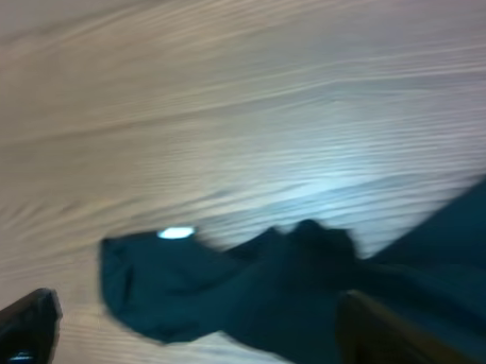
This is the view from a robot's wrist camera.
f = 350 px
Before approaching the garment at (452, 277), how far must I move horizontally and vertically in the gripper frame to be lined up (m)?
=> Right by 0.195 m / down by 0.104 m
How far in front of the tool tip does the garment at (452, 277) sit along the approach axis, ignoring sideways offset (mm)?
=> 137 mm
